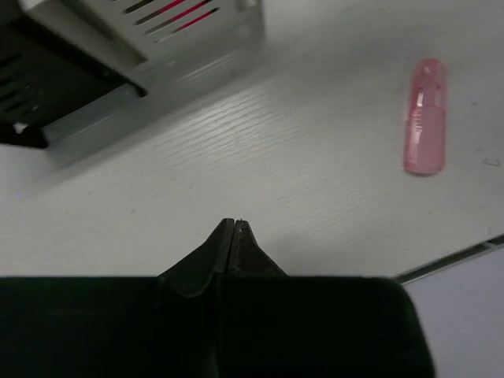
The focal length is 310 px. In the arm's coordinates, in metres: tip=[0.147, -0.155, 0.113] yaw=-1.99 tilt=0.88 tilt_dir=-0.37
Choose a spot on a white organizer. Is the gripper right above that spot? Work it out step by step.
White organizer: pixel (197, 31)
Where the gripper would land: (248, 211)
Offset right in the image ≈ -0.035 m
Offset up in the image ≈ 0.130 m
Image right, in the arm's axes = (cos(yaw), sin(yaw)) = (cos(-1.99), sin(-1.99)) = (-0.407, -0.913)
Image up, in the arm's axes = (-sin(yaw), cos(yaw)) = (0.913, -0.407)
Move = offset right × image right + offset up × image up = -0.035 × (-0.407, -0.913) + 0.130 × (0.913, -0.407) = (0.133, -0.021) m
Target = tip + move = (0.147, -0.155) + (0.133, -0.021) = (0.280, -0.176) m
Length of the move = √(0.133² + (-0.021)²) = 0.135 m
Lined up (within 0.02 m)? 0.135 ≥ 0.02, so no
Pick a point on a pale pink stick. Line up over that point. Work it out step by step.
Pale pink stick: pixel (425, 118)
Where the gripper would land: (248, 211)
Offset right in the image ≈ 0.132 m
Offset up in the image ≈ 0.071 m
Image right, in the arm's axes = (cos(yaw), sin(yaw)) = (cos(-1.99), sin(-1.99)) = (-0.407, -0.913)
Image up, in the arm's axes = (-sin(yaw), cos(yaw)) = (0.913, -0.407)
Move = offset right × image right + offset up × image up = 0.132 × (-0.407, -0.913) + 0.071 × (0.913, -0.407) = (0.011, -0.149) m
Target = tip + move = (0.147, -0.155) + (0.011, -0.149) = (0.158, -0.304) m
Length of the move = √(0.011² + (-0.149)²) = 0.149 m
Lined up before the move (within 0.02 m)? 0.149 ≥ 0.02, so no
